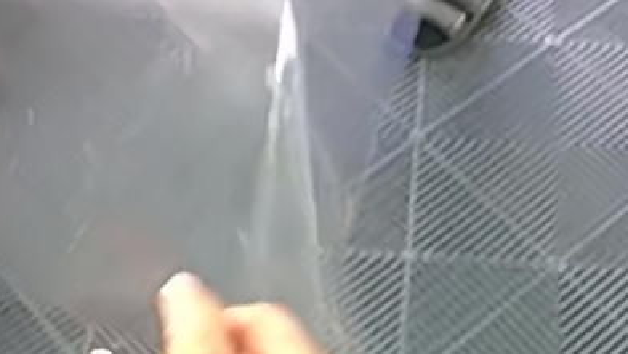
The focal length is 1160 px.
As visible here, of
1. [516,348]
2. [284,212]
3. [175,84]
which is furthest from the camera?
[516,348]

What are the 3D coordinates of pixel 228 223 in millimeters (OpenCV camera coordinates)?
(-30, 16, 408)

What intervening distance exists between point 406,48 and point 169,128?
127.6 centimetres

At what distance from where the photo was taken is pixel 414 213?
1.52 meters

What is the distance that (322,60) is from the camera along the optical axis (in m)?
1.62

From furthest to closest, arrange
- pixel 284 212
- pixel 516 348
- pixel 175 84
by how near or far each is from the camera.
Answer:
pixel 516 348 → pixel 284 212 → pixel 175 84

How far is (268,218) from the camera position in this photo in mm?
419

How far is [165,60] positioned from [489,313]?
1.11m

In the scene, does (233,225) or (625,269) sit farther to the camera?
(625,269)

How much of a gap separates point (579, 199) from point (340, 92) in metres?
0.36

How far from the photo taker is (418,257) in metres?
1.49

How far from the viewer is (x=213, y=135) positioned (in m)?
0.40

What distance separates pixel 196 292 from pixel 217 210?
34 millimetres

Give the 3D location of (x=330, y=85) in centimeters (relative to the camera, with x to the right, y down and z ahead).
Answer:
(2.3, -12.6, 160.6)

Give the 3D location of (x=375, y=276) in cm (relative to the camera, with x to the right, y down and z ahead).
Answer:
(7.8, 12.5, 147.1)

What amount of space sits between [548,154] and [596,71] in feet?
0.56

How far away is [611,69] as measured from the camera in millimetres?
1649

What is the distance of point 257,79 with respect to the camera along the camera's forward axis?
399 mm

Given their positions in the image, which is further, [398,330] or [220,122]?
[398,330]

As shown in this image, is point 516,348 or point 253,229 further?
point 516,348

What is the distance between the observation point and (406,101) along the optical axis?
1.61 metres

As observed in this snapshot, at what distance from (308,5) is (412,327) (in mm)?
476

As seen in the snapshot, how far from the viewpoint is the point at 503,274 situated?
57.69 inches
